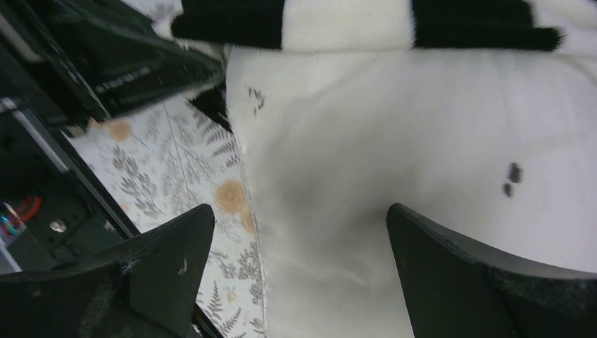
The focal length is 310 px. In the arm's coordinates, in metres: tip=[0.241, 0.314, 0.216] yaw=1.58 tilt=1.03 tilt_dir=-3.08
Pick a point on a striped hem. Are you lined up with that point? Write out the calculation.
Striped hem: at (353, 21)
Spot straight below the gripper: (306, 212)
Gap right in the image ≈ 0.028 m
Gap up in the image ≈ 0.095 m
Image right, in the arm's axes = (cos(yaw), sin(yaw)) = (cos(1.58), sin(1.58)) = (-0.009, 1.000)
Image up, in the arm's axes = (-sin(yaw), cos(yaw)) = (-1.000, -0.009)
Move = gap right × image right + gap up × image up = 0.028 × (-0.009, 1.000) + 0.095 × (-1.000, -0.009) = (-0.095, 0.027) m
New position = tip + move = (0.241, 0.314) + (-0.095, 0.027) = (0.146, 0.341) m
Length of the move = √((-0.095)² + 0.027²) = 0.099 m
Lined up (within 0.02 m)? 0.099 ≥ 0.02, so no
